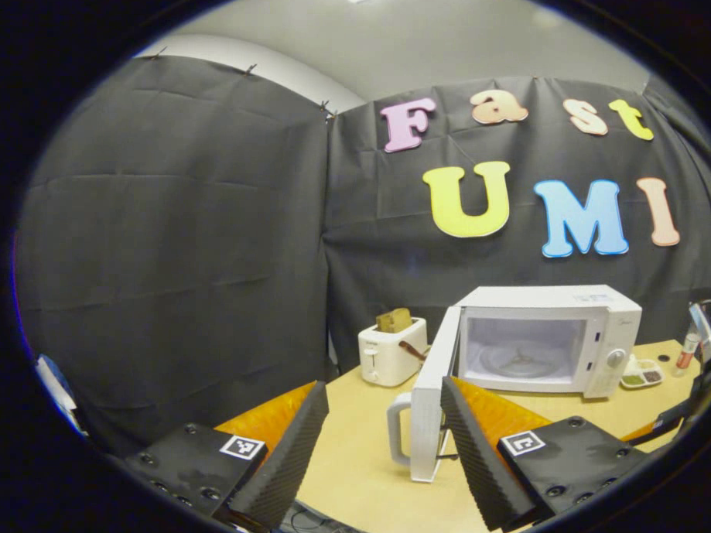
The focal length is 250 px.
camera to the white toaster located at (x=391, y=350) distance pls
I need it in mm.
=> 598 mm
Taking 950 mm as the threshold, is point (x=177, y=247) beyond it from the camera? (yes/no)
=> No
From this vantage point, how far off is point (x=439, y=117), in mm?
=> 933 mm
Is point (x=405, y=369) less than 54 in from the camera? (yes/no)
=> Yes
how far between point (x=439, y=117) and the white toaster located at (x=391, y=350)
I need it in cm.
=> 115.2 cm
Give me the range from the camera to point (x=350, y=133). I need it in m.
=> 1.195 m
